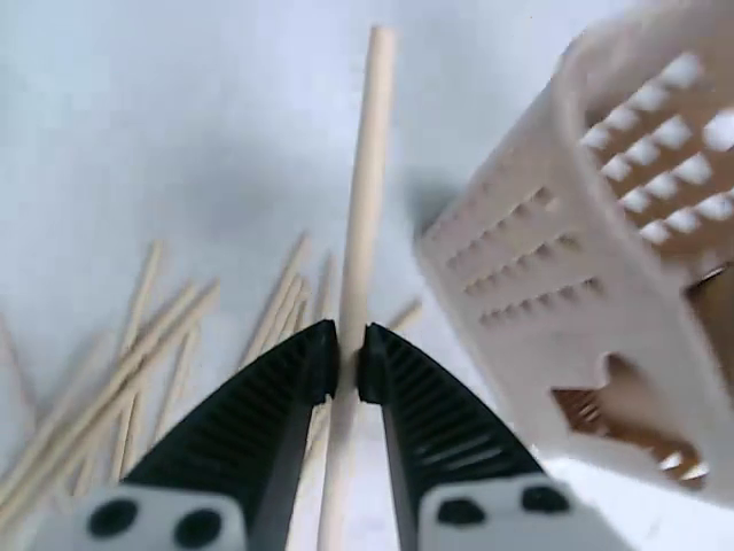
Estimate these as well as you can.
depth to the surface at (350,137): 0.284 meters
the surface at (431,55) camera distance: 0.300 meters
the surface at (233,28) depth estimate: 0.282 meters
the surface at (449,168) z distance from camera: 0.291 meters
